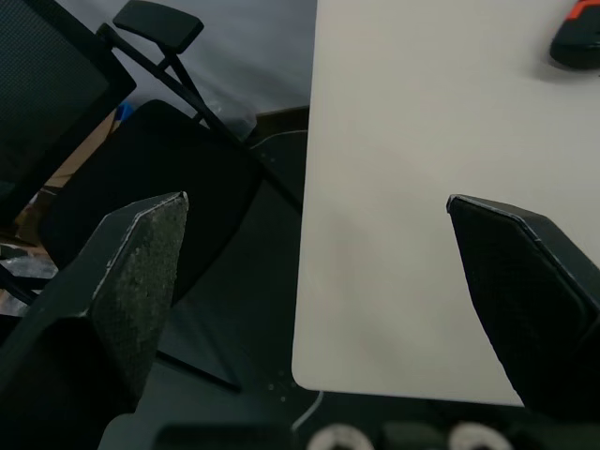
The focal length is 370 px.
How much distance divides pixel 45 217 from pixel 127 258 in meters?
0.969

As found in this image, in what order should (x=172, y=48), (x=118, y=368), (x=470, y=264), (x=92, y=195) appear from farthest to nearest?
(x=92, y=195), (x=172, y=48), (x=470, y=264), (x=118, y=368)

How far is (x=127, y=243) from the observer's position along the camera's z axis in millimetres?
65

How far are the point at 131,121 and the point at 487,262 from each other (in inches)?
37.08

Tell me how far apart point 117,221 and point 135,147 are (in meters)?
0.860

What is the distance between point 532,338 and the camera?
6.7cm

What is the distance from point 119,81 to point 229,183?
30.7 cm

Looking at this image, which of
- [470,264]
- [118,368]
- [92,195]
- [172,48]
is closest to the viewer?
[118,368]

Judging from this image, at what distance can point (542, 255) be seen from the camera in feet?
0.212

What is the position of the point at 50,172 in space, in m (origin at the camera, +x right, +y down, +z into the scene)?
(-0.535, -0.112, 0.778)

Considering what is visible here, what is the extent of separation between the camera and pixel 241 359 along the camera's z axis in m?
0.910

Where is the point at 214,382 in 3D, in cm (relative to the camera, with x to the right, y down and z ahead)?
(-21.6, 39.5, 91.3)

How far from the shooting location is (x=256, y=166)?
79.0 cm

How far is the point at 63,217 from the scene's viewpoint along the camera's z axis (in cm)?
82.9

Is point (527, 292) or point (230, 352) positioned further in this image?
point (230, 352)

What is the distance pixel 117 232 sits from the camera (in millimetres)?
69

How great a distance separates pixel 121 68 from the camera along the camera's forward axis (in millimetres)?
746

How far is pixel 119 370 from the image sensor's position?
6.3cm

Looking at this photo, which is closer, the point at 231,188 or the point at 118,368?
the point at 118,368

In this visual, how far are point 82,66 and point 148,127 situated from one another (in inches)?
7.24

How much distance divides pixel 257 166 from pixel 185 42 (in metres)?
0.273

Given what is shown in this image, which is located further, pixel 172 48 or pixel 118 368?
pixel 172 48

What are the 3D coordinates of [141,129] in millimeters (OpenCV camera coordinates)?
(-373, -221, 856)
